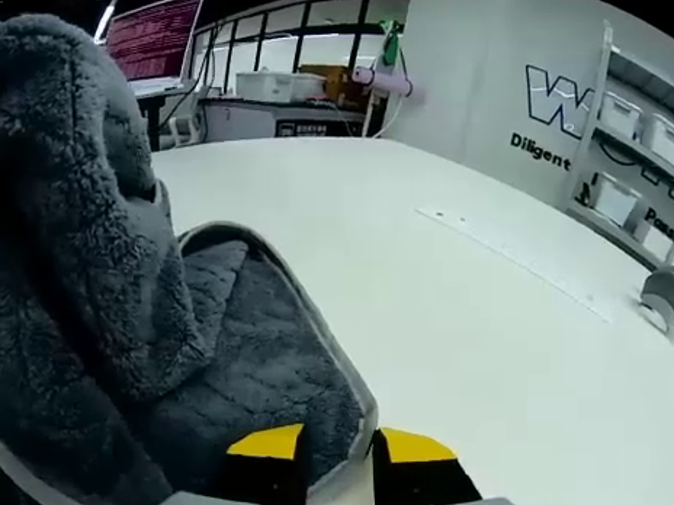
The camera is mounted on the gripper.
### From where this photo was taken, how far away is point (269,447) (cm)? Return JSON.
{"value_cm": 7.9}

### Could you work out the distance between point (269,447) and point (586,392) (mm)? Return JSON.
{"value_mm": 222}

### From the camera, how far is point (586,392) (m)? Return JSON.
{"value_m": 0.152}

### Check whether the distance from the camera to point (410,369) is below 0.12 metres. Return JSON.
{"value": false}

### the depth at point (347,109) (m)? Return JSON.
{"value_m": 2.384}

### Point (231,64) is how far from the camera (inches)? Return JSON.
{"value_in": 175.4}

